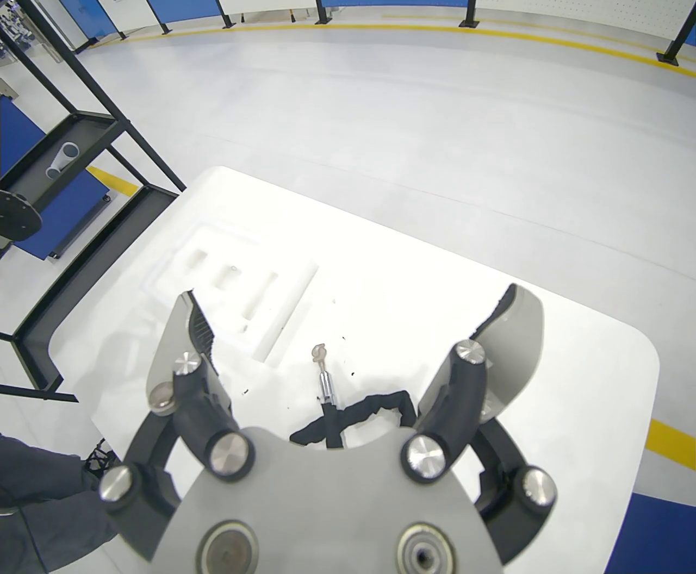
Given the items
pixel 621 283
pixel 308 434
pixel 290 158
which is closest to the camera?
pixel 308 434

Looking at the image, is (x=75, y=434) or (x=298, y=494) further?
(x=75, y=434)

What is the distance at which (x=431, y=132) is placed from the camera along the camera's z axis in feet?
4.759

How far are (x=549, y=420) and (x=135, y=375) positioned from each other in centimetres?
66.7

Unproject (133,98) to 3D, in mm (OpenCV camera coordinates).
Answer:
(-1791, -1561, 2139)

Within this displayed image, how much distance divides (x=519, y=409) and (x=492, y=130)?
1.565 metres

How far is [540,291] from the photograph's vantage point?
0.404 meters

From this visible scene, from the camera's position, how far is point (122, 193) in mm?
1378

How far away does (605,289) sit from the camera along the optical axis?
91.9cm

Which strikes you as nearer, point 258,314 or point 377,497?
point 377,497

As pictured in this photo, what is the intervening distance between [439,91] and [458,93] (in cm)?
11.7

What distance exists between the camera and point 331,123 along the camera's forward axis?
5.296 ft

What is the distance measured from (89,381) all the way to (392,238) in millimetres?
635

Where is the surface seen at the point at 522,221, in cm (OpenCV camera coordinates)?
(80.9, -24.6, 111.1)

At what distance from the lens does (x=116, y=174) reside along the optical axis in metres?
1.473

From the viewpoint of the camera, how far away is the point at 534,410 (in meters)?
0.338

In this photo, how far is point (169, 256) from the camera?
0.522m

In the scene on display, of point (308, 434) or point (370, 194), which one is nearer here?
point (308, 434)

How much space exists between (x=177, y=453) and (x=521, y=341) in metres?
0.507

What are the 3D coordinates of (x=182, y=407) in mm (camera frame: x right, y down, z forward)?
(-45, 37, 73)

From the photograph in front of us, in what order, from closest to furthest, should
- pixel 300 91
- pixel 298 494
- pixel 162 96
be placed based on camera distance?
1. pixel 298 494
2. pixel 300 91
3. pixel 162 96

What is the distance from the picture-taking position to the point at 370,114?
5.260ft

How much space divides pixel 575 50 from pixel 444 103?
3.806 feet
